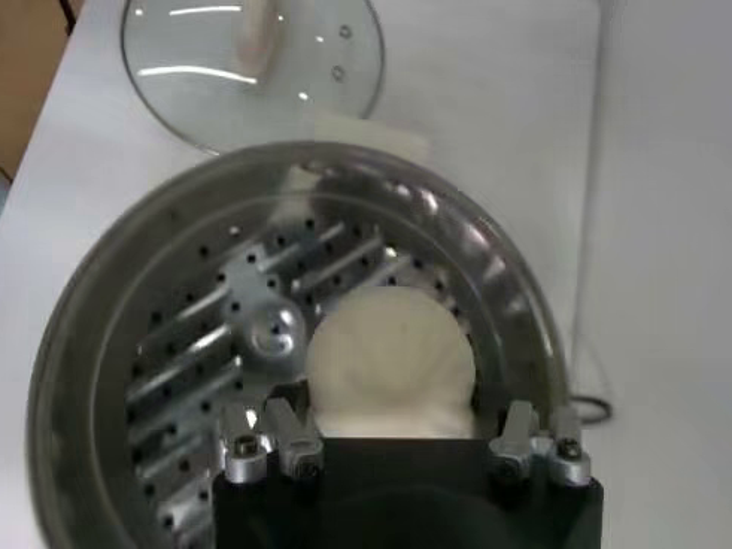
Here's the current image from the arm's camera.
Which lies at the greater depth: the held baozi at (389, 363) or the shiny steamer at (185, 343)? the shiny steamer
What depth does the camera see the surface at (121, 458) at? 0.304 metres
If you measured from the camera, how much farther would the surface at (52, 23) be than the surface at (51, 364)? 0.970 metres
